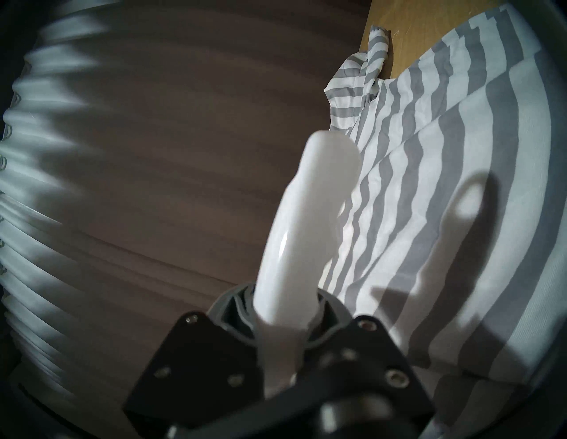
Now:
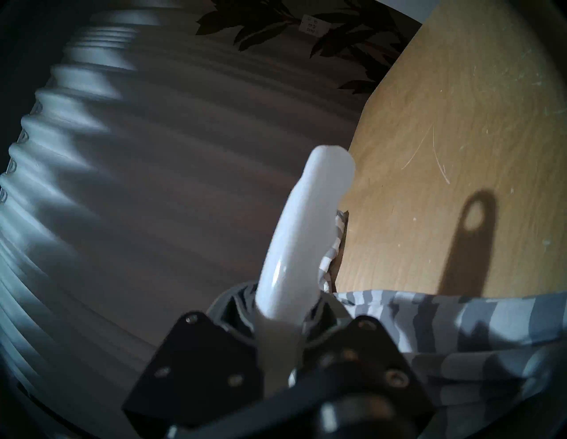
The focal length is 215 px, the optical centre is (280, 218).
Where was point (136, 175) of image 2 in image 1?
[135, 98]
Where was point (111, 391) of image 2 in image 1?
[141, 324]
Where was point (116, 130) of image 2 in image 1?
[108, 59]
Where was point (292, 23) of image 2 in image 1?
out of view
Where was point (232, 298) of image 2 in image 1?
on the gripper
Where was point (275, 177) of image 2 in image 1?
[283, 77]
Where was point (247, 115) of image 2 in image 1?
[245, 16]
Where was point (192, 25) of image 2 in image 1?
out of view
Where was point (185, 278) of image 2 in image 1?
[201, 196]
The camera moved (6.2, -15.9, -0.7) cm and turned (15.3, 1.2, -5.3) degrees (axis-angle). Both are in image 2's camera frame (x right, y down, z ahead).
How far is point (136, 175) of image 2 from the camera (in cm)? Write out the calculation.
Match in image 1: (135, 98)
Lens distortion: too large to triangulate
Estimated depth ≈ 101.5 cm
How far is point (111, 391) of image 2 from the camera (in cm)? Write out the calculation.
Match in image 1: (141, 324)
Lens distortion: too large to triangulate
Estimated depth ≈ 85.7 cm
